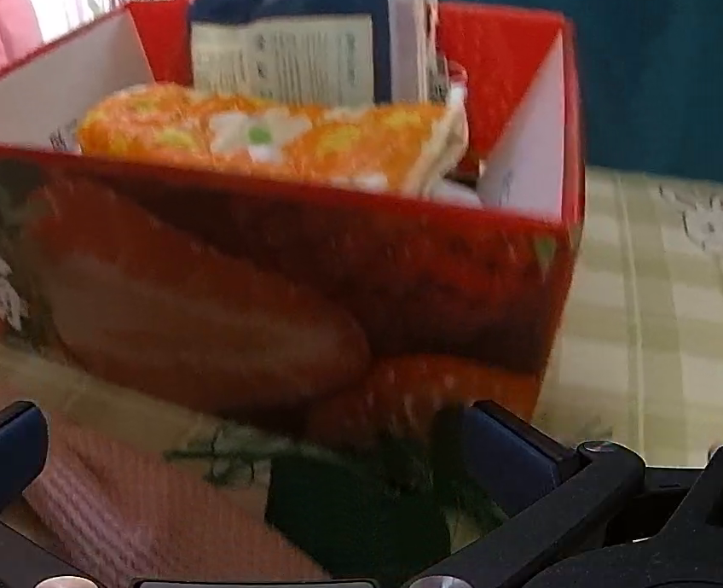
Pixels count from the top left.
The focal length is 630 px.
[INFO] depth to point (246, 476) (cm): 25.5
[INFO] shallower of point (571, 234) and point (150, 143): point (571, 234)
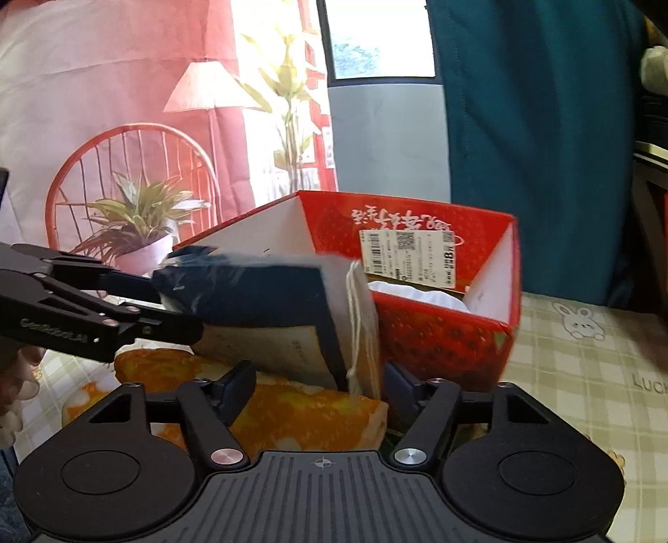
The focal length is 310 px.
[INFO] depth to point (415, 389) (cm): 9.2
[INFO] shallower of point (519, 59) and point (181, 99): point (519, 59)
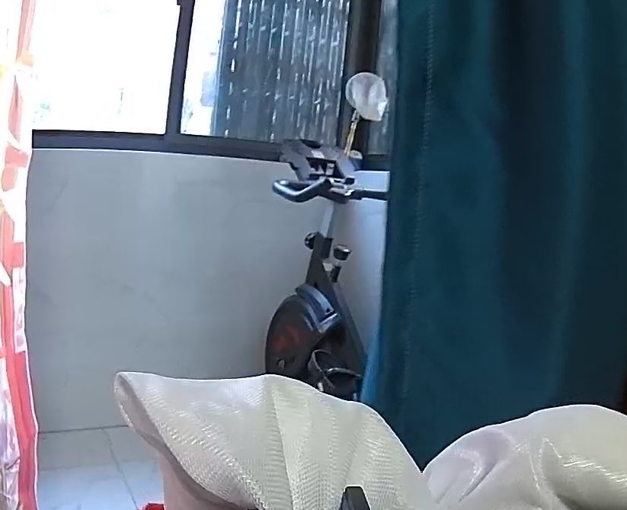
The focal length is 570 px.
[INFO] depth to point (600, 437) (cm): 15.7
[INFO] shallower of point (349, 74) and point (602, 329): point (602, 329)
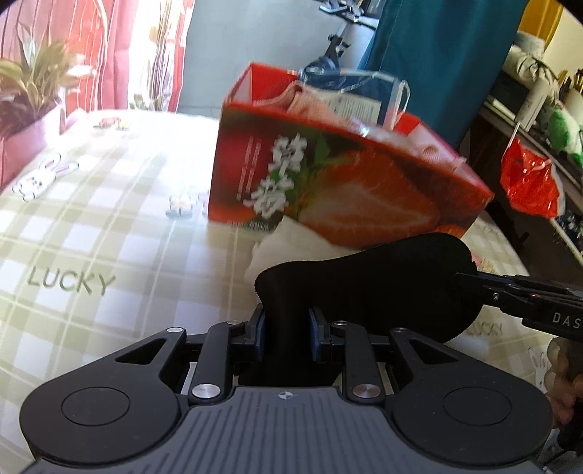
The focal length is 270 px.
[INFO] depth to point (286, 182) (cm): 23.9
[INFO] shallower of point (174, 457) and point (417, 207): point (174, 457)
